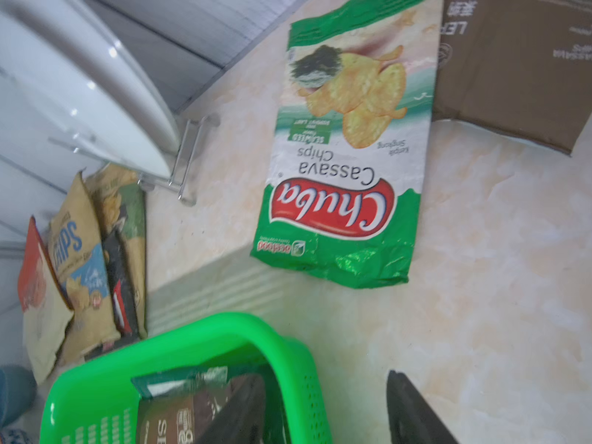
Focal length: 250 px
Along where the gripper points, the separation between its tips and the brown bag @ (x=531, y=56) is 16 centimetres.
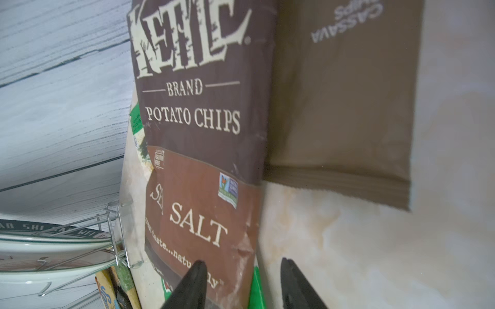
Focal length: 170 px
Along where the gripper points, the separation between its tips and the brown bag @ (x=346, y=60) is 3 centimetres.
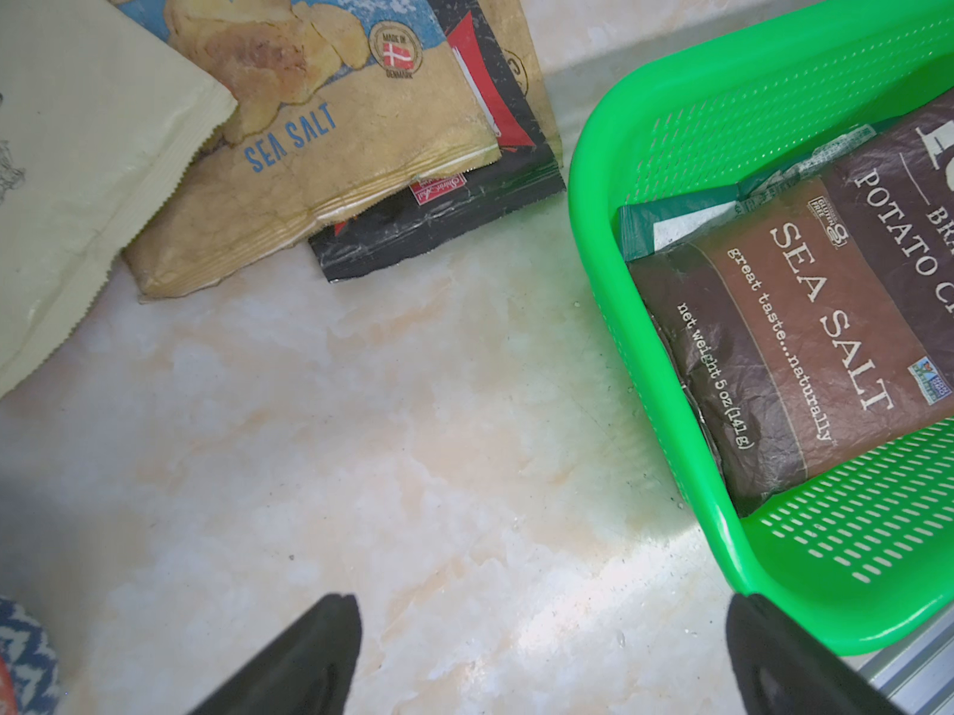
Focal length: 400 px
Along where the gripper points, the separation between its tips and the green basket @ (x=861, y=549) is 9 centimetres.
